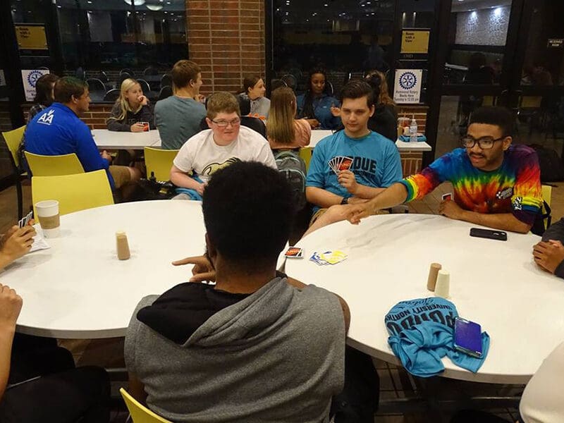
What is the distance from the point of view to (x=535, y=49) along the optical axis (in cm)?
542

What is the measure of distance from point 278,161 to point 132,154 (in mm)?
2359

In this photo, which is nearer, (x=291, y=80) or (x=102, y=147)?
(x=102, y=147)

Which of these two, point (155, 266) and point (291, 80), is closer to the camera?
point (155, 266)

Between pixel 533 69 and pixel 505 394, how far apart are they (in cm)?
460

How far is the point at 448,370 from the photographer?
50.1 inches

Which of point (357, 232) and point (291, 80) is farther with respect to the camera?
point (291, 80)

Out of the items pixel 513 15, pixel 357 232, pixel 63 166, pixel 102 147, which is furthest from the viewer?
pixel 513 15

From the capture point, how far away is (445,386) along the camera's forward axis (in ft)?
6.56

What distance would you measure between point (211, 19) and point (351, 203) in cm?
355

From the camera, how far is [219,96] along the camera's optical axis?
2.80m

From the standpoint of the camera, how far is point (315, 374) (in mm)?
1038

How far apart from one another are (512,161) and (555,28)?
166 inches

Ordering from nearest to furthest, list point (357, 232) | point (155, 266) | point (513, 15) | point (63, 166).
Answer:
1. point (155, 266)
2. point (357, 232)
3. point (63, 166)
4. point (513, 15)

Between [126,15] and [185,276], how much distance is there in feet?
16.0

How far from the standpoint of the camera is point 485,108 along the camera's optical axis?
2231 millimetres

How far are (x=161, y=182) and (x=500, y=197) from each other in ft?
7.57

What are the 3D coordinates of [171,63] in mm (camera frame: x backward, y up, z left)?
(-5724, 1804, 1346)

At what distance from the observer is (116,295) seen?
163 centimetres

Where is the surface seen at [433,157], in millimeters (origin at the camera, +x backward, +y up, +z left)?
(-5897, 689, -1931)

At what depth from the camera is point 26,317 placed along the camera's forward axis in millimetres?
1506

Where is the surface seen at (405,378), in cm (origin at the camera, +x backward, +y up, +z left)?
(-238, -86, -63)

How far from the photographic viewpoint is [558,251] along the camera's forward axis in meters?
1.72
